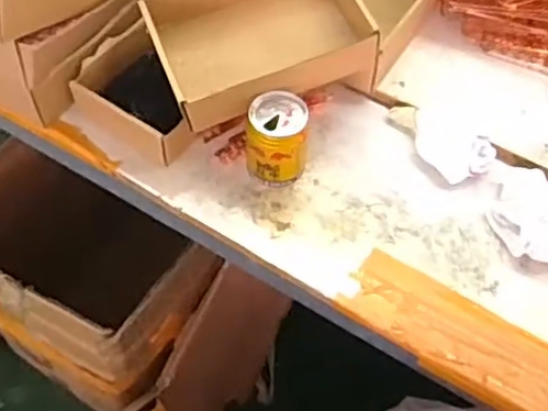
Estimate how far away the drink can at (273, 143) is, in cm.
70.0
